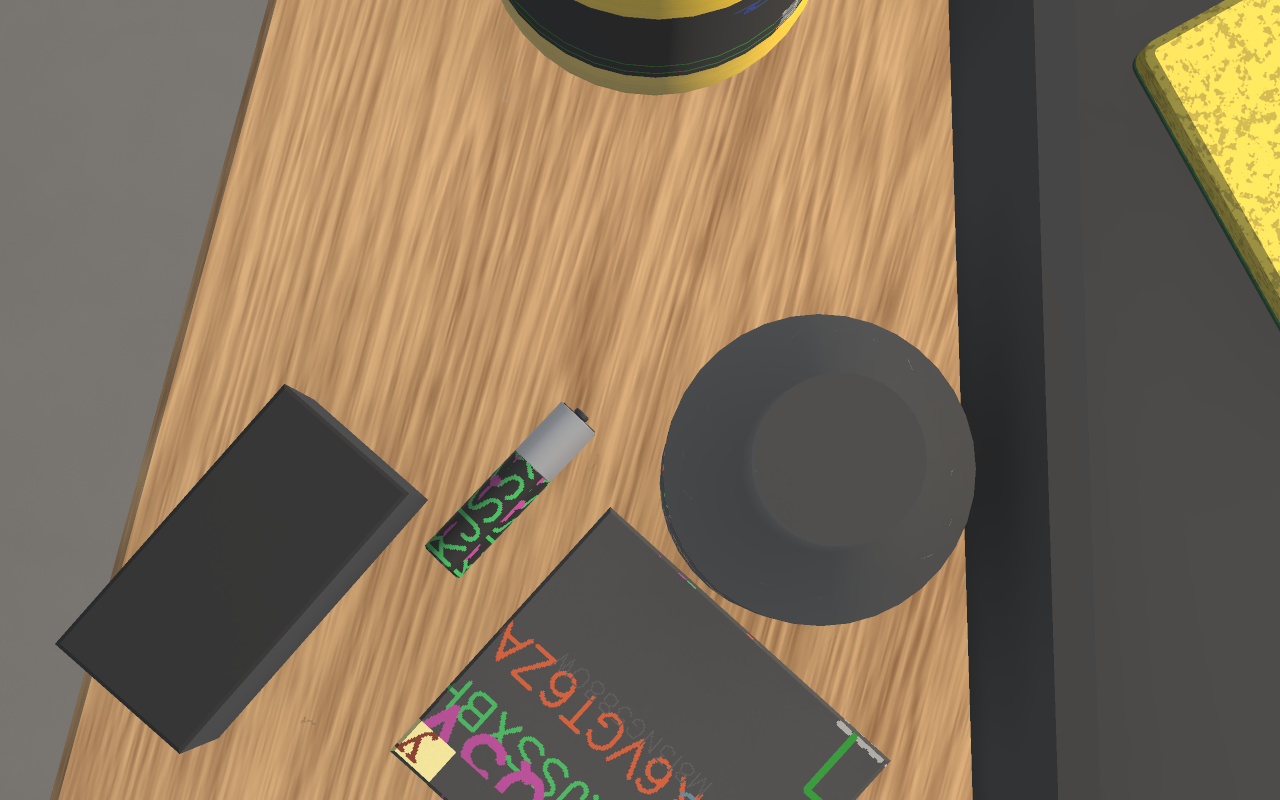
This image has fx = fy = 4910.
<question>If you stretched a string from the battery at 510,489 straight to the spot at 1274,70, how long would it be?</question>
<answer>18.8 cm.</answer>
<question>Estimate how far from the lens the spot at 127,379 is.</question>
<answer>191.4 cm.</answer>
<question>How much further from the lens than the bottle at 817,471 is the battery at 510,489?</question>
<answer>22.0 cm.</answer>
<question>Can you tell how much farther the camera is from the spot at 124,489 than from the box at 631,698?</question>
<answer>85.9 cm.</answer>
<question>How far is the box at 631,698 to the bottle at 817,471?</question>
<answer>21.3 cm.</answer>
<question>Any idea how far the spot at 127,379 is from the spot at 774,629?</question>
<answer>86.7 cm.</answer>
